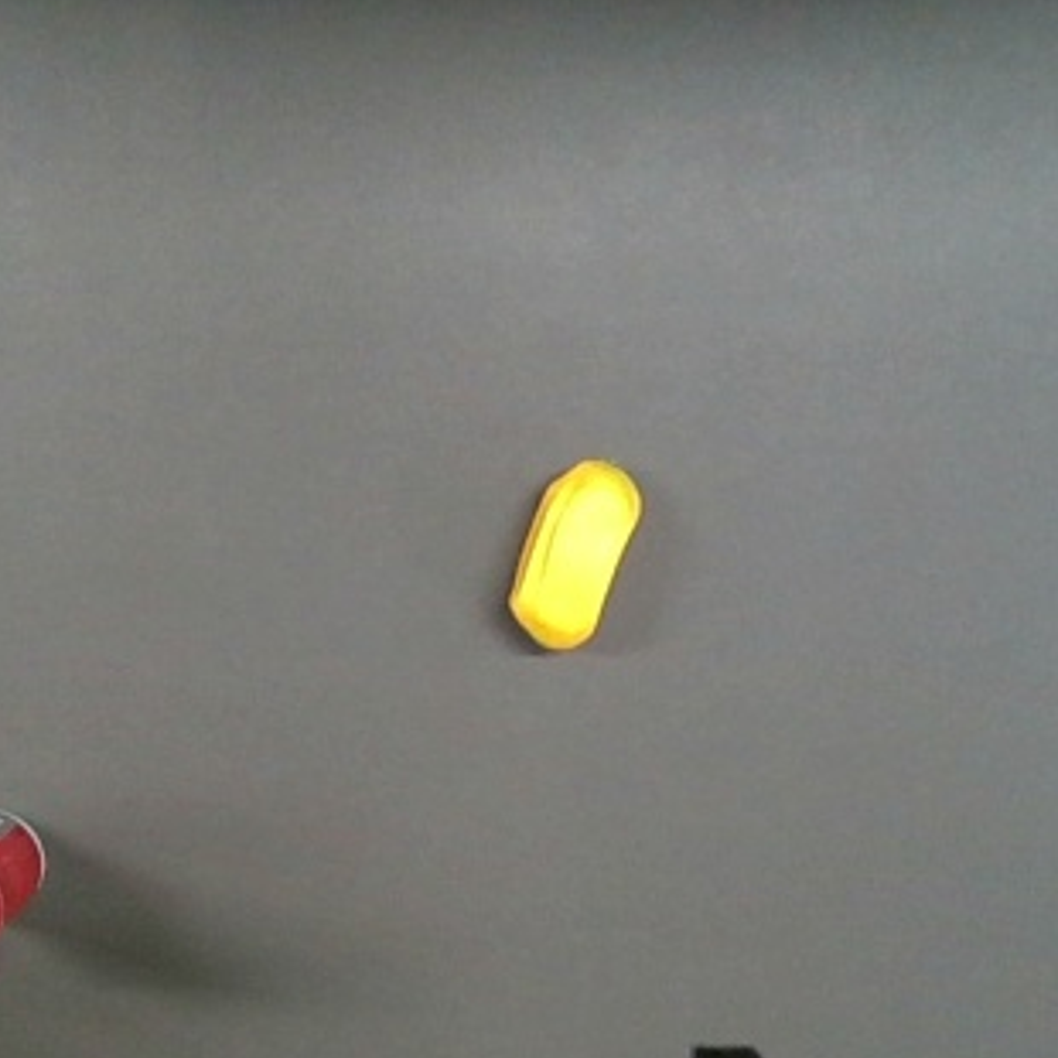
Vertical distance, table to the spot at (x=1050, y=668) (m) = 0.000
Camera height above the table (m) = 0.602
